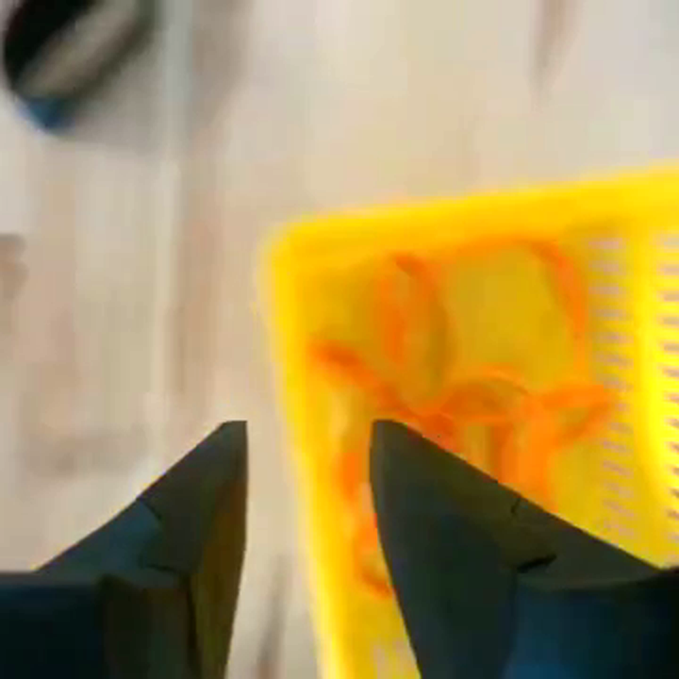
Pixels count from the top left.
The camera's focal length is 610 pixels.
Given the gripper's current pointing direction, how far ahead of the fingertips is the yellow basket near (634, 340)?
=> 6.8cm
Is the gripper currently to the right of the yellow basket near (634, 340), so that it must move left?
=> No
